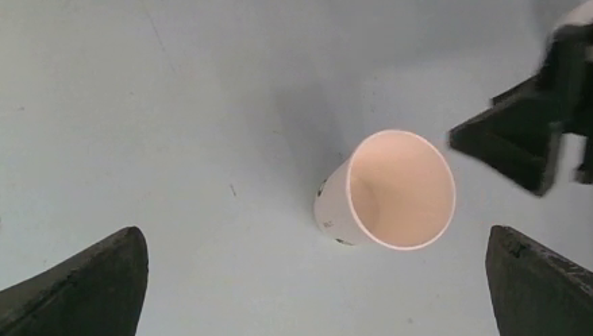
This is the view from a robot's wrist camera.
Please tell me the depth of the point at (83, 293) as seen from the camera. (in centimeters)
11.0 cm.
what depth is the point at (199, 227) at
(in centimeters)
47.8 cm.
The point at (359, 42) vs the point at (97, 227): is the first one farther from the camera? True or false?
True.
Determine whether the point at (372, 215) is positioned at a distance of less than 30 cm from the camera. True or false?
False.
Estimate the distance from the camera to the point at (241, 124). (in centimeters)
50.7 cm.
